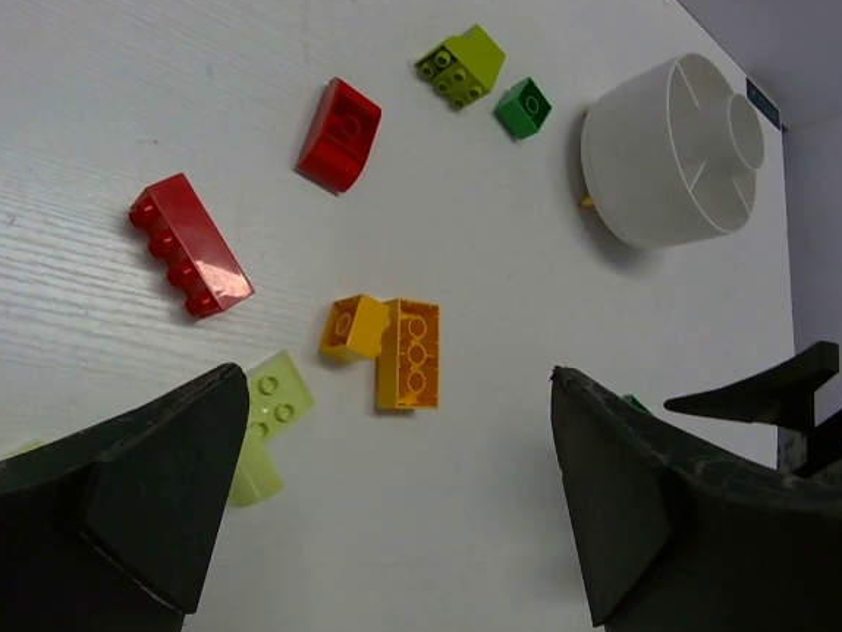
How long is the long red lego at pixel column 191, row 244 please?
Answer:
Approx. 2.5 in.
How far does the orange lego at pixel column 408, row 354 lie from the point of view of this shot?
Answer:
Approx. 13.2 in.
Please compare the long red lego at pixel column 191, row 244 and the yellow lego at pixel column 352, row 326 and say which is nearer to the camera.
Answer:
The long red lego.
